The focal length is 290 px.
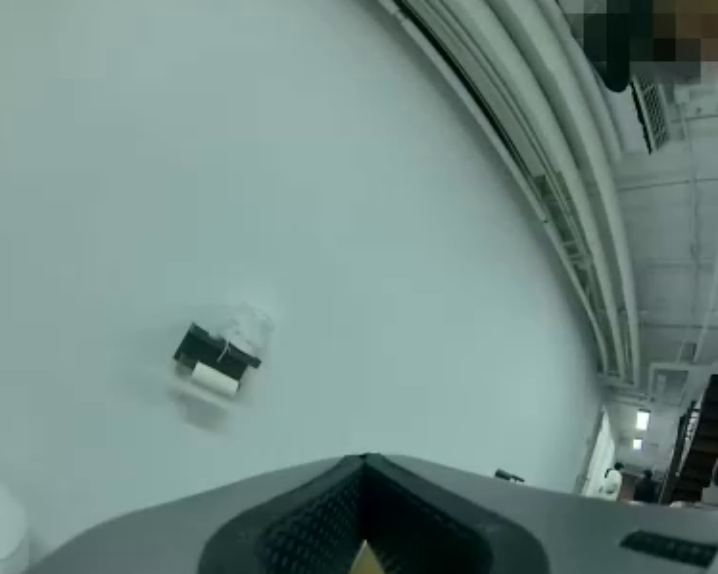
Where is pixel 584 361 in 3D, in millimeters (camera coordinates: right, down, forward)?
(2260, 692, 2419)

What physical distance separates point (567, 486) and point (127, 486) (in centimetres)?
396.0

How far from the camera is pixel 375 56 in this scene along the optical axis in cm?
100.0

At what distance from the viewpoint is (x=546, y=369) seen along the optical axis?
177.8 centimetres

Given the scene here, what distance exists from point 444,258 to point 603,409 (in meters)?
4.102

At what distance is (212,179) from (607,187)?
1.732m

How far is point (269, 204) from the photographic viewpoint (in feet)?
2.416

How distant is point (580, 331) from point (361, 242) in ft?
8.308

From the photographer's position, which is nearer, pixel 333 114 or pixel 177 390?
pixel 177 390

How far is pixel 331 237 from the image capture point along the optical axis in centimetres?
84.0

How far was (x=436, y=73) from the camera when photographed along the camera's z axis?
1221mm

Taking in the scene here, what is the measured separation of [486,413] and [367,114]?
4.668ft

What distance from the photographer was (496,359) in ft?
4.454

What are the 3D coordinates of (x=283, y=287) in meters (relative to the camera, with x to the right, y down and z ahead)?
(-0.199, -0.002, 0.747)

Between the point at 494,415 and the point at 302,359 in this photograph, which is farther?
the point at 494,415

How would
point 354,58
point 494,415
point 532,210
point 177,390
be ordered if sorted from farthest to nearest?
point 532,210 > point 494,415 > point 354,58 > point 177,390

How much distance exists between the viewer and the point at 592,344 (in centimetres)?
259.3

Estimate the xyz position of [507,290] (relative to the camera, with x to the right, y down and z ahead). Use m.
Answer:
(0.785, 0.009, 1.444)

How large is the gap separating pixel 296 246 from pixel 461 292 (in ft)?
2.448

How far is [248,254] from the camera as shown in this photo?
697 mm

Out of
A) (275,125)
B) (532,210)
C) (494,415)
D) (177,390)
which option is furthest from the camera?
(532,210)

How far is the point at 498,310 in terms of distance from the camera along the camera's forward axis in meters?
1.375

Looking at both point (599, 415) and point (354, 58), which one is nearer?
point (354, 58)
